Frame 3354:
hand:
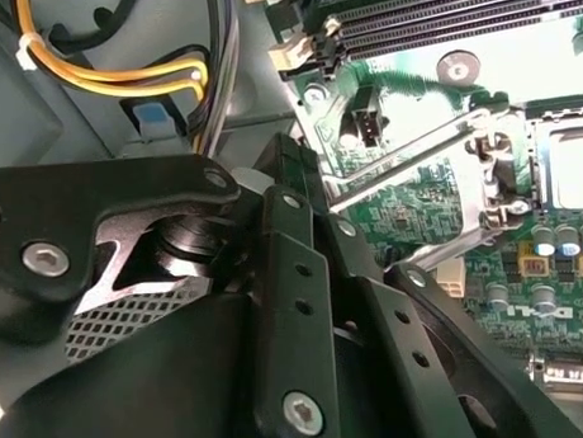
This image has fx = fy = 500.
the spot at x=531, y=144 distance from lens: 15.3 centimetres.
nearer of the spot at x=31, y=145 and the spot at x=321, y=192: The spot at x=321, y=192.
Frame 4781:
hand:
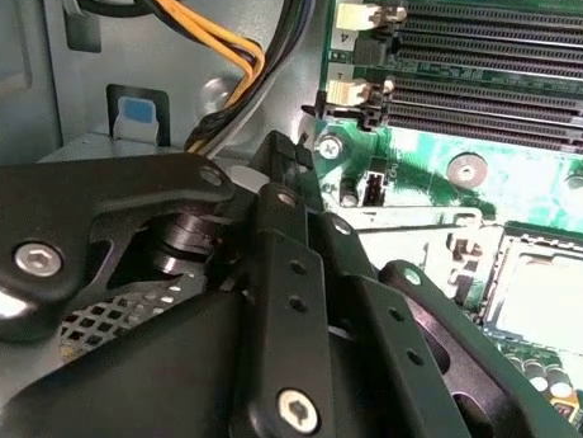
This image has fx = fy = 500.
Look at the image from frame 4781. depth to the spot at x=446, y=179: 16.3 centimetres.
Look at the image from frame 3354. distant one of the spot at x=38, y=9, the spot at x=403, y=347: The spot at x=38, y=9.
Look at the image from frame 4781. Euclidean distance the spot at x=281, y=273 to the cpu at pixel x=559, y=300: 11.7 centimetres.
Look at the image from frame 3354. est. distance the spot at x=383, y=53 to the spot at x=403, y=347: 8.6 centimetres.
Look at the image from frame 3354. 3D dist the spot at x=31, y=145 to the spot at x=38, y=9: 5.2 centimetres.
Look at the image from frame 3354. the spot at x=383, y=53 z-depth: 14.1 centimetres.
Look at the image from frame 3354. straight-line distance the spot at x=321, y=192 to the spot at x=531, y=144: 6.5 centimetres.
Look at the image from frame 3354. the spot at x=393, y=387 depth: 8.1 centimetres.
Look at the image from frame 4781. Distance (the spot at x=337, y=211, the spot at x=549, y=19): 8.3 centimetres.
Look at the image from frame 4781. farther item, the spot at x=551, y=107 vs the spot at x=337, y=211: The spot at x=337, y=211.
